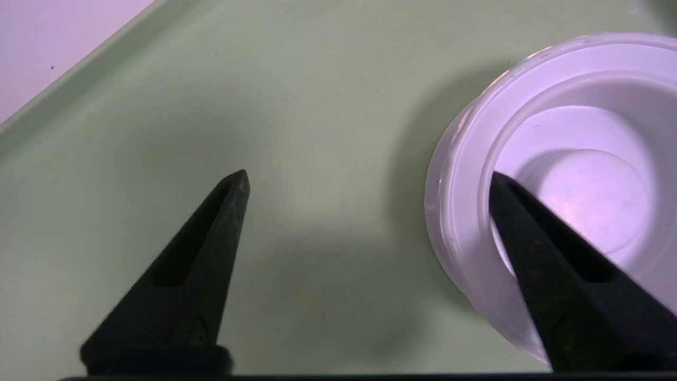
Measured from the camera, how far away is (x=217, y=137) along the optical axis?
152 mm

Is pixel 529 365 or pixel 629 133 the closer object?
pixel 629 133

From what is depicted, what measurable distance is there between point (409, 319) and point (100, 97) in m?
0.172

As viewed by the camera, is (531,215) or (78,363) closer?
(531,215)

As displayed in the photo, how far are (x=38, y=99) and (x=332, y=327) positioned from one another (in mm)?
166

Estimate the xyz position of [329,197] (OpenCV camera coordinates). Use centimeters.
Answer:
(-0.4, 0.2, 14.8)

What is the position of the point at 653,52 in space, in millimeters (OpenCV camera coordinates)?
(97, -43, 104)

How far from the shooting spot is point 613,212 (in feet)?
0.383

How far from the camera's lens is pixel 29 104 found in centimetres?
15.2

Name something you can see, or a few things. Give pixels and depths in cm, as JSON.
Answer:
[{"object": "lid", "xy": [576, 174], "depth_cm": 11.8}]

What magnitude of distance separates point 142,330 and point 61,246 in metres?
0.132

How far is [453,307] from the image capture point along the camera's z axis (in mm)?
143

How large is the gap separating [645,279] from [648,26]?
0.330 ft

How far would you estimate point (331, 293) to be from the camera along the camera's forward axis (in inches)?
5.81

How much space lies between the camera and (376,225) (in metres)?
0.146

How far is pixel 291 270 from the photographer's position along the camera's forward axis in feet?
0.489

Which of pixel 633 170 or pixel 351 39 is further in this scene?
pixel 351 39

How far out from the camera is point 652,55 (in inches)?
4.10
